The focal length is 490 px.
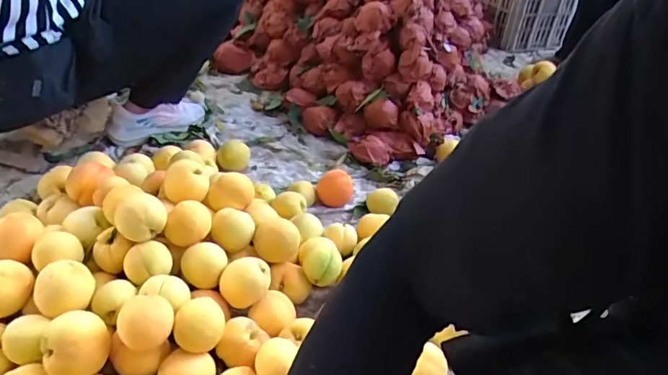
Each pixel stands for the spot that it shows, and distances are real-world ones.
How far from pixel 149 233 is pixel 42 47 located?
394 millimetres

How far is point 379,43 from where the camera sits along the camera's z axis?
3.945 ft

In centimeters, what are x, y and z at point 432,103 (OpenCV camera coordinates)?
(24.3, -20.7, 121.8)

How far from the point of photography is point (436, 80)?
1.278m

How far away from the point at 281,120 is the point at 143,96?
34.7cm

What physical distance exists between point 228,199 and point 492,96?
920mm

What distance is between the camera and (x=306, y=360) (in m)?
0.298

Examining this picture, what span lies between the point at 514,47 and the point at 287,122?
1.155 m

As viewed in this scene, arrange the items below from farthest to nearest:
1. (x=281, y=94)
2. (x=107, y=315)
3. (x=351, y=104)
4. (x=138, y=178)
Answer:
(x=281, y=94), (x=351, y=104), (x=138, y=178), (x=107, y=315)

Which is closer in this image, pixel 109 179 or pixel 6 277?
pixel 6 277

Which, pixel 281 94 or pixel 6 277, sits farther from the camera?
pixel 281 94

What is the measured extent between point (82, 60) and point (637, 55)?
922mm

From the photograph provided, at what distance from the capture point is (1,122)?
79.1 cm

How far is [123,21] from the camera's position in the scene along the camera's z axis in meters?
1.444

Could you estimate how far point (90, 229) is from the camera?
0.766m

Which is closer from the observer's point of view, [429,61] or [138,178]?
[138,178]

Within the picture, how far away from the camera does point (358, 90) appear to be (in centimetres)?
117.5

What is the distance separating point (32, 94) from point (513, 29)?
1.719 metres

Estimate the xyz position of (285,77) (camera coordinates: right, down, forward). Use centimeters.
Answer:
(-13.5, -30.5, 136.7)

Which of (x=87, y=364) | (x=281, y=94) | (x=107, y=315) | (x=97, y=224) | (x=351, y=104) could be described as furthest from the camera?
(x=281, y=94)

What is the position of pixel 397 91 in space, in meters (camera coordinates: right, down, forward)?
(0.158, -0.238, 1.219)

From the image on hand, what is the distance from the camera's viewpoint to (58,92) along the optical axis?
0.818 metres

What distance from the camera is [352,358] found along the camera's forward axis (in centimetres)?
29.7
